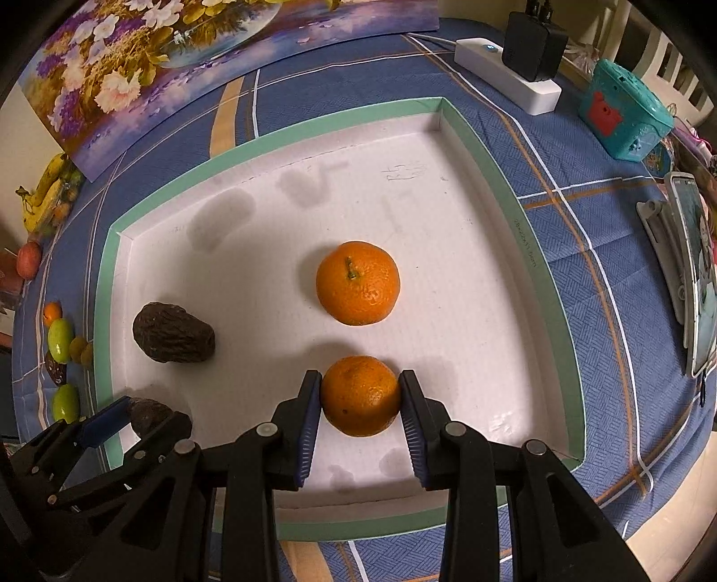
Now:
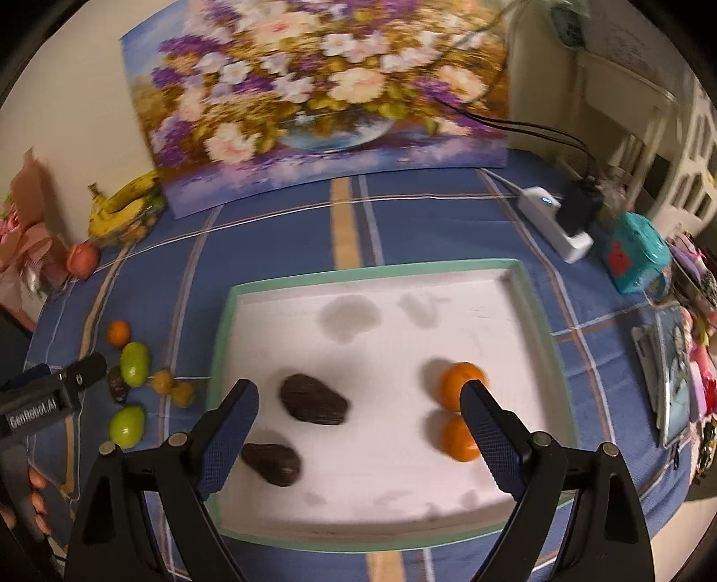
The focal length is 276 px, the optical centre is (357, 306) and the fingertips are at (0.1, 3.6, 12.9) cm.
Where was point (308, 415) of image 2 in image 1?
[159, 353]
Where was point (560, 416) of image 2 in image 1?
[542, 323]
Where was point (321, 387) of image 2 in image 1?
[169, 314]
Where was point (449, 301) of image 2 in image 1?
[346, 165]
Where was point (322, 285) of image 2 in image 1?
[191, 189]
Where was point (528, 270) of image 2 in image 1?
[468, 114]
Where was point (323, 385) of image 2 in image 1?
[177, 310]
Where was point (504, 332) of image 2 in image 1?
[435, 195]
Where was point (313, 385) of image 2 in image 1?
[160, 313]
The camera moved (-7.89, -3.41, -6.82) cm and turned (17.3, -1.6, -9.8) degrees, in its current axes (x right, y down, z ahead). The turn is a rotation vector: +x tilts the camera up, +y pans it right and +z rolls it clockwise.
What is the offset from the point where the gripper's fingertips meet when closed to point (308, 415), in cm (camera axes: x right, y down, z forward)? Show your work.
Match in image 1: (159, 353)
Lens distortion: too large to triangulate
Estimated depth ≈ 19.0 cm
Right of the camera ≈ -3.6 cm
Down from the camera ≈ 8.0 cm
Offset = (right, down, depth) - fingertips = (-3.6, 8.0, 19.0) - (0.1, 3.6, 12.9) = (-3.7, 4.4, 6.1) cm
Between the fingers? no
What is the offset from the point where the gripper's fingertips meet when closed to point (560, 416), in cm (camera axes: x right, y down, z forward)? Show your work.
Match in image 1: (542, 323)
Lens distortion: too large to triangulate
Estimated depth ≈ 17.1 cm
Right of the camera ≈ 17.1 cm
Down from the camera ≈ 9.2 cm
Offset = (right, down, depth) - fingertips = (17.1, 9.2, 17.1) - (0.1, 3.6, 12.9) = (17.0, 5.6, 4.2) cm
Between the fingers? no
